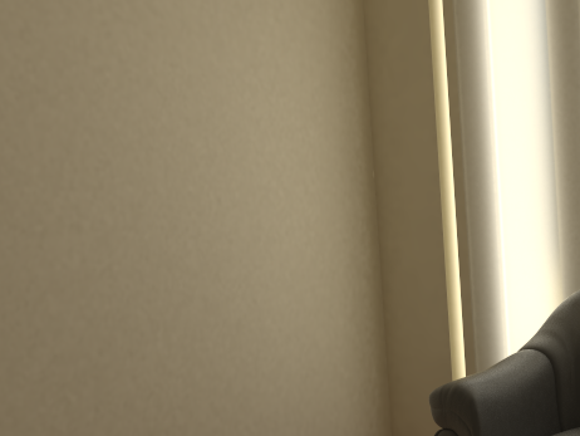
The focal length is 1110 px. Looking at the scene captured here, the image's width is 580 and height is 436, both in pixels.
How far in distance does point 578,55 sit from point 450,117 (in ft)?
2.12

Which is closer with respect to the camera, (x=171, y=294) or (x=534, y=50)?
(x=171, y=294)

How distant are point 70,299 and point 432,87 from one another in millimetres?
1865

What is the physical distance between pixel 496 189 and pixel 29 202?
6.30ft

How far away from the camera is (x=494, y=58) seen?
4.50 m

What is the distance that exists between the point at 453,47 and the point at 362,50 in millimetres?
465

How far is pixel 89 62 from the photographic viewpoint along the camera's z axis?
12.5 ft

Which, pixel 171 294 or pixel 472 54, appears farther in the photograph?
pixel 472 54

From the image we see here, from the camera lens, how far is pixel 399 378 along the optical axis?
16.3ft

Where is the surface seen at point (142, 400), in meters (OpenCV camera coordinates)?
(-0.52, 0.64, 3.94)

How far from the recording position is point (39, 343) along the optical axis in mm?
3626

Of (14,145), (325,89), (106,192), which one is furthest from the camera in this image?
(325,89)

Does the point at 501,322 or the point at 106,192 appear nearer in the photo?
the point at 106,192

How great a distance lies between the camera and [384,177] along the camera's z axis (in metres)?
4.94

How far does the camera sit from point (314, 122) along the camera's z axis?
4.68m

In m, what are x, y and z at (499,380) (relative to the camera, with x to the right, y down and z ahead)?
(0.69, 0.54, 3.65)

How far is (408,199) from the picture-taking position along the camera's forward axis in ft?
15.9

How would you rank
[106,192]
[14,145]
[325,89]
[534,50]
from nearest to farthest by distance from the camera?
[14,145], [106,192], [534,50], [325,89]

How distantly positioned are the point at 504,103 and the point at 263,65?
99cm

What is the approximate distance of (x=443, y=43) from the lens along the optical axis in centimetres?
479

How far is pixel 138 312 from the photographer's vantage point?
155 inches

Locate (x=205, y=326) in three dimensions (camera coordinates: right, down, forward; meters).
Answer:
(-0.31, 0.40, 4.17)

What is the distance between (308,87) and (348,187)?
49 cm
